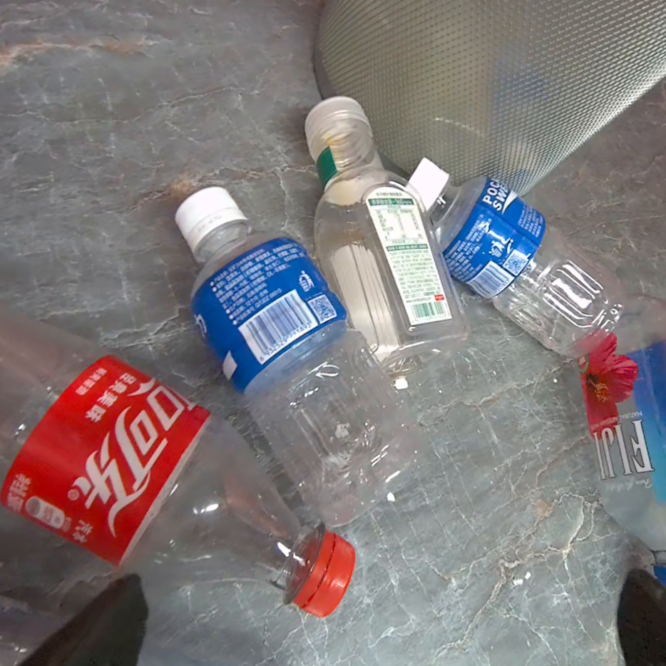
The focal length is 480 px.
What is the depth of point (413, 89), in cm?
29.4
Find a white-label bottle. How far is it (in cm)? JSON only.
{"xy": [387, 257], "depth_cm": 25.0}
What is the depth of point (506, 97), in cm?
27.6
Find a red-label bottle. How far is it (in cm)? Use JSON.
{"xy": [106, 457], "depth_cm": 16.5}
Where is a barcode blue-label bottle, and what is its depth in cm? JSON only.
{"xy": [271, 324], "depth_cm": 20.9}
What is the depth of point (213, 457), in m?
0.185
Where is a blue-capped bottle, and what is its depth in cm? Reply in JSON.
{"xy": [657, 435], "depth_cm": 29.1}
